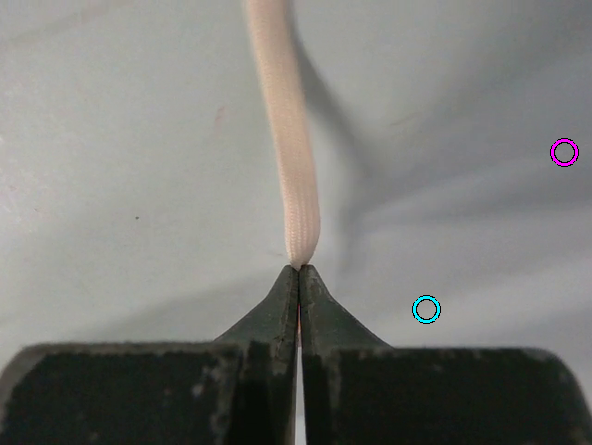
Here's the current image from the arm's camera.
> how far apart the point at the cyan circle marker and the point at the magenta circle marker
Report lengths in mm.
~101 millimeters
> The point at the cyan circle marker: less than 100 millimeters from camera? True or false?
false
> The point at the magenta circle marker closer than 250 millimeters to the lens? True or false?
true
